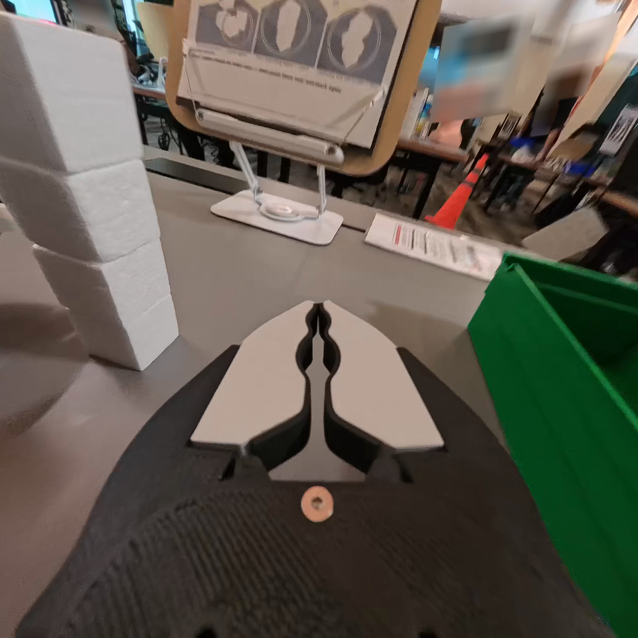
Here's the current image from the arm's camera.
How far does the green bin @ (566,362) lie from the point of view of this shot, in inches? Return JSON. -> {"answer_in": 7.2}
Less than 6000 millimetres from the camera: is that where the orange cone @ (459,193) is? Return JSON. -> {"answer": true}
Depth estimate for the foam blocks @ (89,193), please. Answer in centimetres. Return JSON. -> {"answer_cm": 13.3}
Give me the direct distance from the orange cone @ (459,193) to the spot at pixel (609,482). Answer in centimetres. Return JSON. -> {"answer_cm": 309.3}
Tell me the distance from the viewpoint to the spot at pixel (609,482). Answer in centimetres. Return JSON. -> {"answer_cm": 14.1}
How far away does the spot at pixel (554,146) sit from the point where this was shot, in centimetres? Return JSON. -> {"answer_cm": 337.1}
